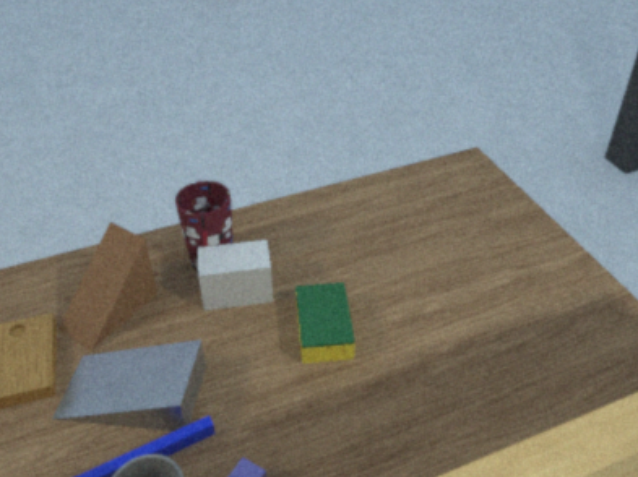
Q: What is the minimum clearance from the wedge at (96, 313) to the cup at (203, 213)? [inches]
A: 2.2
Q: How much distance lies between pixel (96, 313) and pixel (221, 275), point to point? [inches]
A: 6.4
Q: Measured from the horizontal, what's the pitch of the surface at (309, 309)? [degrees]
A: 0
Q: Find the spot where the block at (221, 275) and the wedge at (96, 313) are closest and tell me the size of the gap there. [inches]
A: 2.4
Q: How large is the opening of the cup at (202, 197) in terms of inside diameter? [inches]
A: 2.6
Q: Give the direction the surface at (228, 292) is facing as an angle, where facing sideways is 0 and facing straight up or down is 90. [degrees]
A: 0
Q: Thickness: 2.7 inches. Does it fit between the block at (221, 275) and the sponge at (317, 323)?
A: No.
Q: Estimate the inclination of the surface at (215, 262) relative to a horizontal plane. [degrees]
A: 0
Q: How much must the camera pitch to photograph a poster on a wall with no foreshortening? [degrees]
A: 42
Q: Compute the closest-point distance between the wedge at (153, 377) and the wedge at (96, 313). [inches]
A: 0.3
